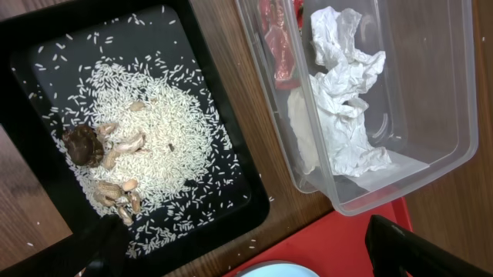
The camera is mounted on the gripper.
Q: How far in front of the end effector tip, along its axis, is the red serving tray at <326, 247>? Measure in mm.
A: Estimated 189 mm.
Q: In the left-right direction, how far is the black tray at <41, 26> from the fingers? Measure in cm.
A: Estimate: 19.0 cm left.
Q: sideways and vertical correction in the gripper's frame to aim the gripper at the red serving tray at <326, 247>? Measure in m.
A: It's 0.117 m right and 0.233 m down.
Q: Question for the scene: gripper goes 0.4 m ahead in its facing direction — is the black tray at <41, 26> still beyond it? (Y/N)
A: N
